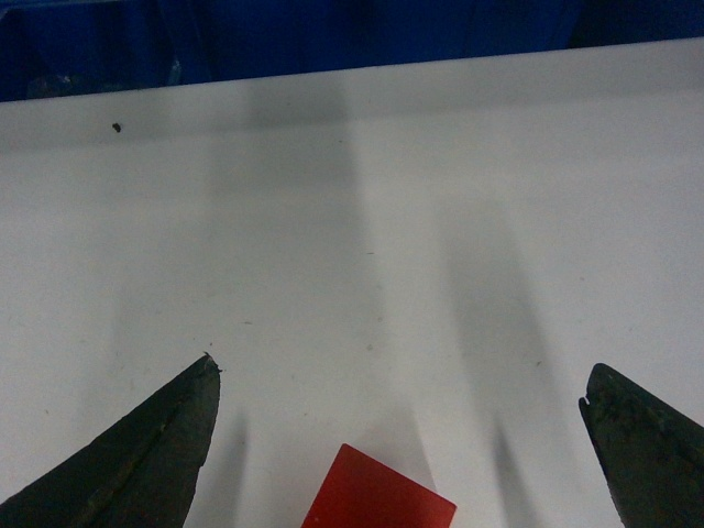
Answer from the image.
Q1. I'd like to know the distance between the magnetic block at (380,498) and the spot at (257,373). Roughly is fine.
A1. It's about 7 centimetres.

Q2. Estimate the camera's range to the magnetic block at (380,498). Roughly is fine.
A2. Close to 11 centimetres.

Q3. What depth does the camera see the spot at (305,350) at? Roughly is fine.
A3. Maybe 17 centimetres.

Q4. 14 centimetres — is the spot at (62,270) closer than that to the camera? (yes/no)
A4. no

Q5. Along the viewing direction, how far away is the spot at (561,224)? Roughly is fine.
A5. Looks like 19 centimetres.

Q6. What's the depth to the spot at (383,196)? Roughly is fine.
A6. About 19 centimetres.

